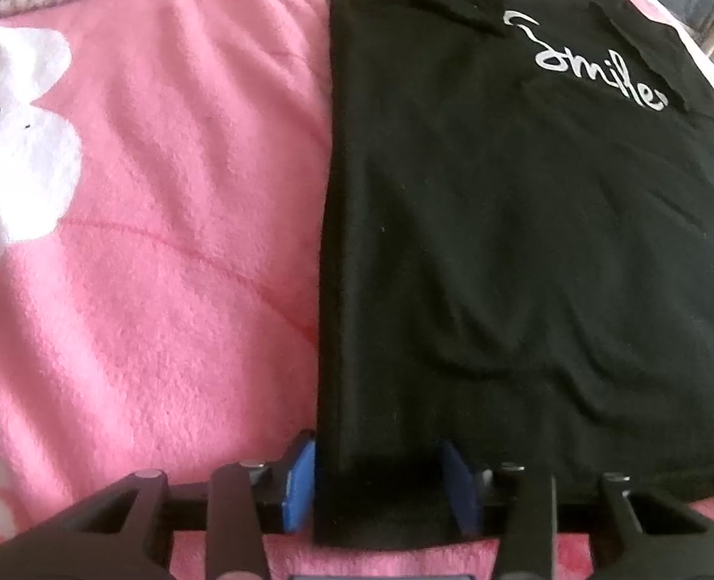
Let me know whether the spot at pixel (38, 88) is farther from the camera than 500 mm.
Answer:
no
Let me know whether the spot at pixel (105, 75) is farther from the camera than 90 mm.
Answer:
yes
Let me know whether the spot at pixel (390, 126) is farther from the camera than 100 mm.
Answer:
yes
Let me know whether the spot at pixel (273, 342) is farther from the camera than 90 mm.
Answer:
yes
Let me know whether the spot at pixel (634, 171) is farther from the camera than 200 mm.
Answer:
yes
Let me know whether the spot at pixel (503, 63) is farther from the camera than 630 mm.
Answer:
no
